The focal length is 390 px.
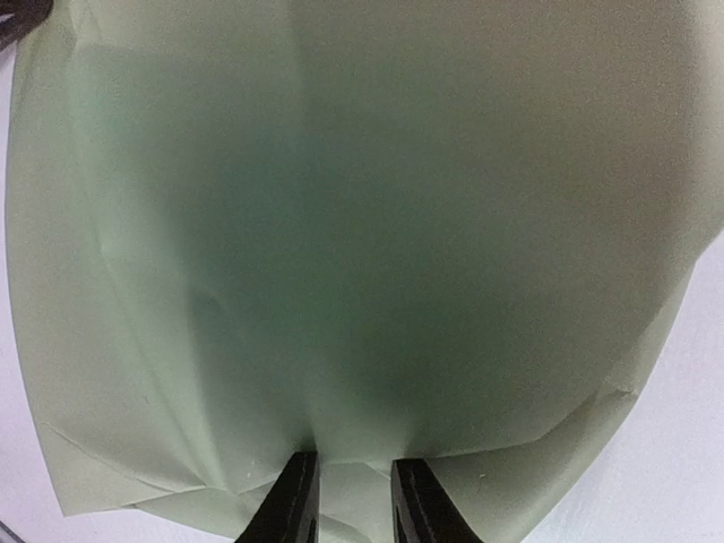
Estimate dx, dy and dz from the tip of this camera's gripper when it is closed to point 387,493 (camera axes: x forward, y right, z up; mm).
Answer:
(4, 7, -11)

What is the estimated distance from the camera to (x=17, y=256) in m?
0.104

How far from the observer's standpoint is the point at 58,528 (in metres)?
0.162

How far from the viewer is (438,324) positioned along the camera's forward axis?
86 millimetres

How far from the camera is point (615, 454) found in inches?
3.22

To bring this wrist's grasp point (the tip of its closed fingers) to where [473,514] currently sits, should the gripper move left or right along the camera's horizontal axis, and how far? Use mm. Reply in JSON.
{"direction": "right", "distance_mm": 32}

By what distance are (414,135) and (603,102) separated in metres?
0.046

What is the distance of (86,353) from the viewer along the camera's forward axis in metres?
0.110

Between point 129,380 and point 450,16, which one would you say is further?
point 129,380

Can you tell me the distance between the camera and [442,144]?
0.078 meters

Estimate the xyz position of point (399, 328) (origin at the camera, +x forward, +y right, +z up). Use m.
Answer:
(0.088, 0.010, -0.013)

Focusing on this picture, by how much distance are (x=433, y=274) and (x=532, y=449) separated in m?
0.054

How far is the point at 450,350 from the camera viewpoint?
0.283 ft

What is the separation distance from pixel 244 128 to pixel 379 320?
0.179ft

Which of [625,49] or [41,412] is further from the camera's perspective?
[41,412]

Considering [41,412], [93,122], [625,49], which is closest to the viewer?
[625,49]

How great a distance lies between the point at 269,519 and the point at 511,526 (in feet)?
0.246

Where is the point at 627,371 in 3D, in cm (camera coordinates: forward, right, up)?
(7.9, 6.9, -2.5)

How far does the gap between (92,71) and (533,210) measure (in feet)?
0.408

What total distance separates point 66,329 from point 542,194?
0.149 metres

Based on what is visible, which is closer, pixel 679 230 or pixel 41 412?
pixel 679 230

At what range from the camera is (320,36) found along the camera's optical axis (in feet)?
0.249

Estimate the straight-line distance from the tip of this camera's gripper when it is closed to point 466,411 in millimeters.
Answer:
31

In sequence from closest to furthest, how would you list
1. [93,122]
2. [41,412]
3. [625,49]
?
1. [625,49]
2. [93,122]
3. [41,412]

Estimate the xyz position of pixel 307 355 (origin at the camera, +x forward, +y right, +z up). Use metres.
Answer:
(0.094, -0.012, -0.021)

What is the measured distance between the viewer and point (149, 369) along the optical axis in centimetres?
10.6

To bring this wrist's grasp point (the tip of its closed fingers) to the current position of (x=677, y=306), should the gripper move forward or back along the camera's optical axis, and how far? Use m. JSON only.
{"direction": "back", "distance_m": 0.020}
